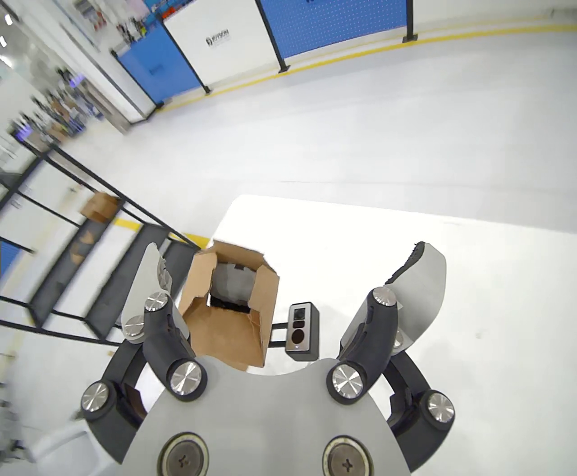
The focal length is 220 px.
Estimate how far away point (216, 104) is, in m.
3.022
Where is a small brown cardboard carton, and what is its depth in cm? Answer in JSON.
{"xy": [237, 337], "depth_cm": 18.2}
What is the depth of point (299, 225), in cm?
61.7
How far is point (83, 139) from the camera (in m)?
3.896
